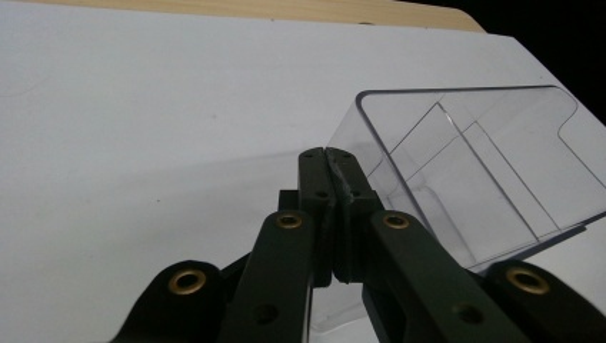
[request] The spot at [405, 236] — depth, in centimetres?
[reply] The spot at [405, 236] lies at roughly 6.8 centimetres from the camera.
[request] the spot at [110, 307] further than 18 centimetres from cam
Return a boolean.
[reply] False
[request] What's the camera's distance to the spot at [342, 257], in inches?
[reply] In this image, the depth of the spot at [342, 257] is roughly 3.4 inches.
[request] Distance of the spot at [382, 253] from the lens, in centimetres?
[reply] The spot at [382, 253] appears at a camera distance of 6.7 centimetres.
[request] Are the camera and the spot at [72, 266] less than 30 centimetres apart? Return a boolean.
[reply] True
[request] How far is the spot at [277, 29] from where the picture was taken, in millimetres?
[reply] The camera is separated from the spot at [277, 29] by 278 millimetres.
